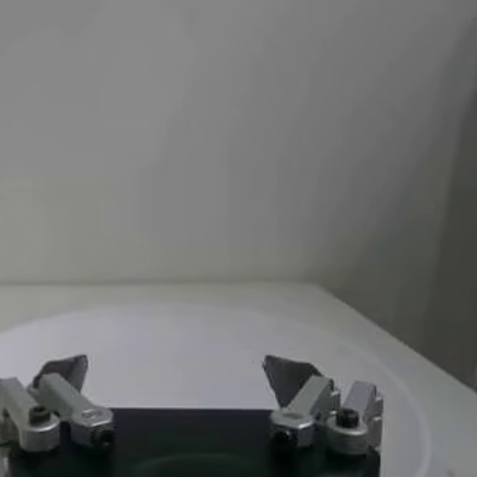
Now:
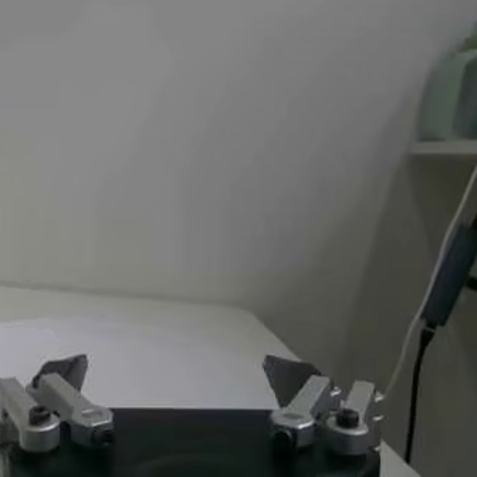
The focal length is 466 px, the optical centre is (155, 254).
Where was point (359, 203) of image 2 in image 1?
[427, 155]
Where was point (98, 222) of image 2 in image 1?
[150, 210]
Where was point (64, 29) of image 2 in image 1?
[93, 20]
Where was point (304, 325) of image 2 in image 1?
[380, 294]
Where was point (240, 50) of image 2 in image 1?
[275, 11]
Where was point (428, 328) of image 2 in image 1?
out of view
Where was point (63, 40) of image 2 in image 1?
[93, 32]
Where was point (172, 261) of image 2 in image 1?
[230, 241]
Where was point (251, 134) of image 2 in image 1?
[298, 97]
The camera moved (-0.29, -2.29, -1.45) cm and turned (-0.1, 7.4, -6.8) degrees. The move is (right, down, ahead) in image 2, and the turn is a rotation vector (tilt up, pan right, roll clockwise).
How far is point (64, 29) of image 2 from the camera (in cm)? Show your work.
Same point in image 1: (93, 20)
Lens distortion: small
Corrected for the turn = (93, 20) rotated by (0.1, -7.4, 6.8) degrees = (60, 4)
Disparity in y = 4 - 29 = -25 px
Pixels from centre = 4 - 254 = -250 px
Depth = (focal length · move down - pixels from centre · move ahead) / disparity = (466 · (-2.29) - (-250) · (-1.45)) / (-25) = (-1067.14 - 362.5) / (-25) = -1429.64 / (-25) = 57.2 cm
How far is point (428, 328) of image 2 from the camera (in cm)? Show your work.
Same point in image 1: out of view, so can't triangulate
Depth by eye ≈ 56.8 cm
